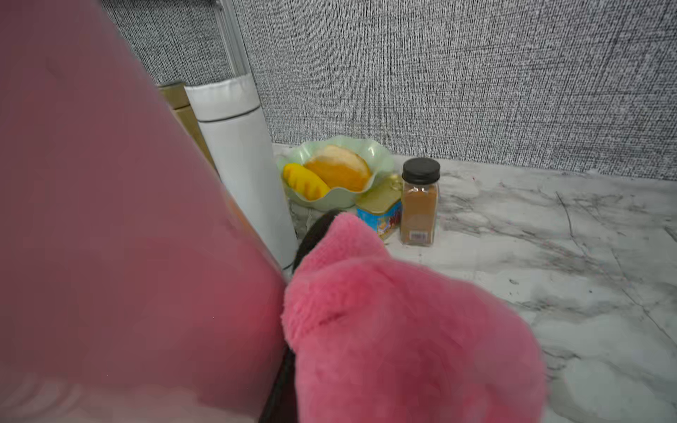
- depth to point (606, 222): 30.8 centimeters
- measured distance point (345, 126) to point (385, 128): 11.6 centimeters
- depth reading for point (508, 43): 39.7 centimeters
